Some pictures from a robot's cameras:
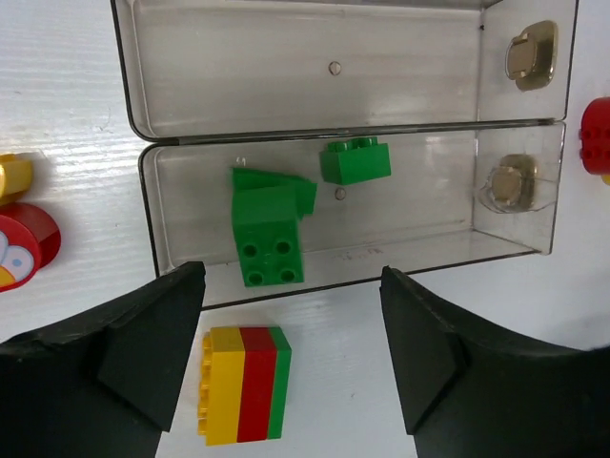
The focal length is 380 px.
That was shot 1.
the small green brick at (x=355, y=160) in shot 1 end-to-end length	4.3 centimetres
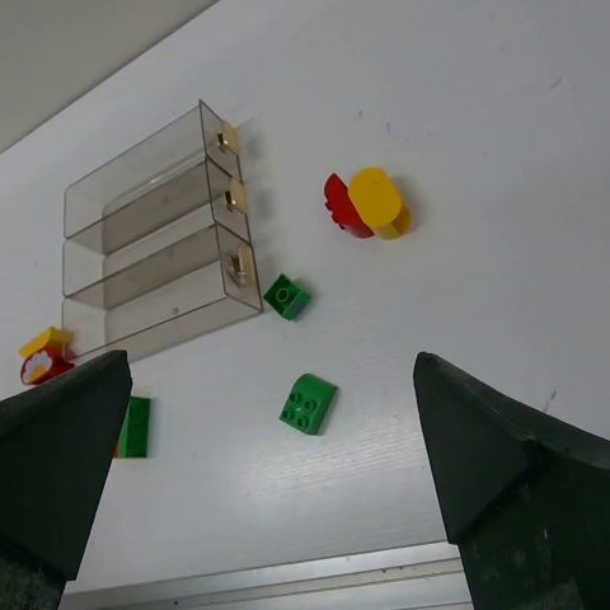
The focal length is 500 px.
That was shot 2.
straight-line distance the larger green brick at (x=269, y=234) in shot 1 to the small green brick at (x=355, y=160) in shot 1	7.3 centimetres
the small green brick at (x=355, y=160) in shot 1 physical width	2.5 centimetres
